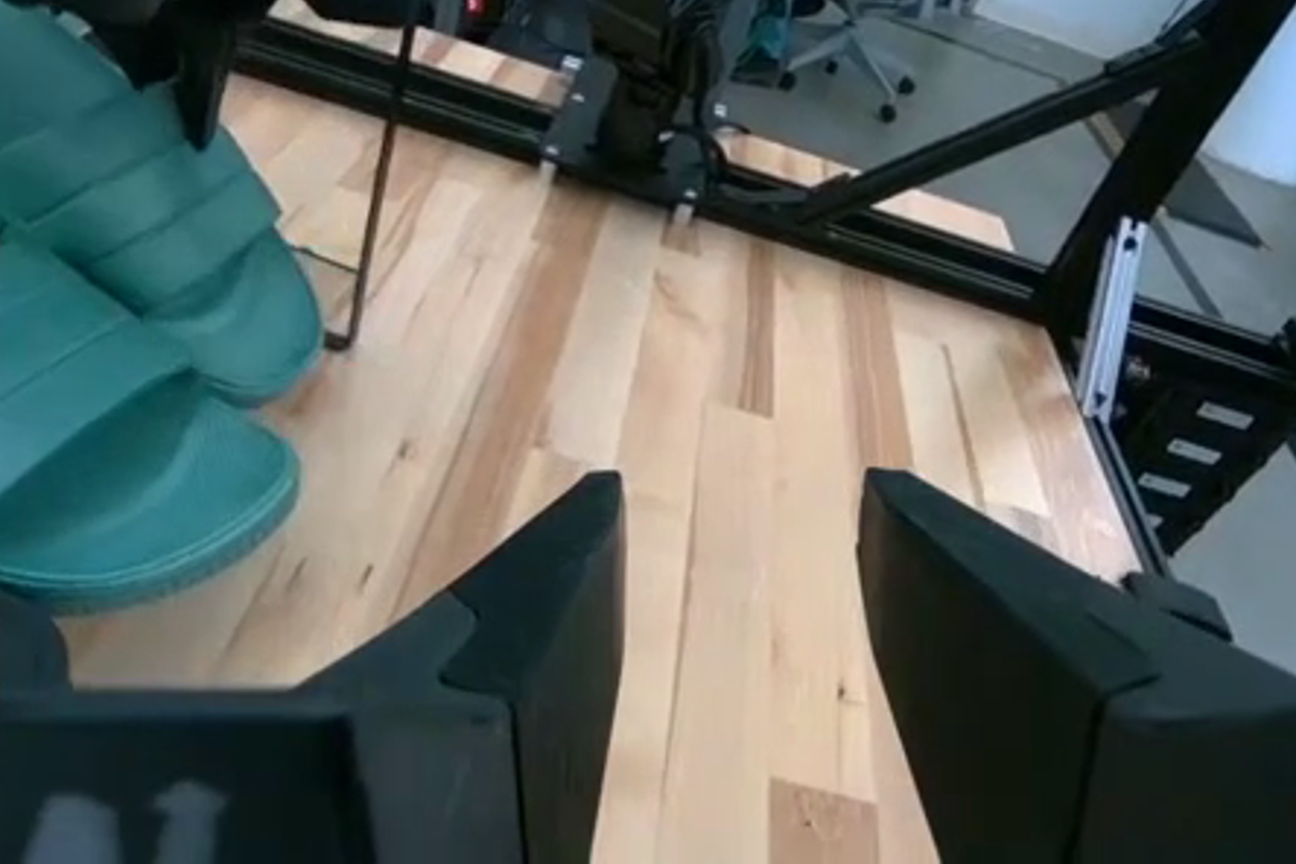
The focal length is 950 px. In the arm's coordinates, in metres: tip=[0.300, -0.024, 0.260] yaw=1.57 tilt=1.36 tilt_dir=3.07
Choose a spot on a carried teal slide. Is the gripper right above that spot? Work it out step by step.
Carried teal slide: pixel (56, 153)
Spot straight below the gripper: below the image
Error right in the image ≈ -0.197 m
Error up in the image ≈ 0.229 m
Image right, in the arm's axes = (cos(yaw), sin(yaw)) = (cos(1.57), sin(1.57)) = (0.001, 1.000)
Image up, in the arm's axes = (-sin(yaw), cos(yaw)) = (-1.000, 0.001)
Move = error right × image right + error up × image up = -0.197 × (0.001, 1.000) + 0.229 × (-1.000, 0.001) = (-0.229, -0.197) m
Goal = tip + move = (0.300, -0.024) + (-0.229, -0.197) = (0.071, -0.221) m
Length of the move = √((-0.229)² + (-0.197)²) = 0.302 m
Lined up (within 0.02 m)? 0.302 ≥ 0.02, so no
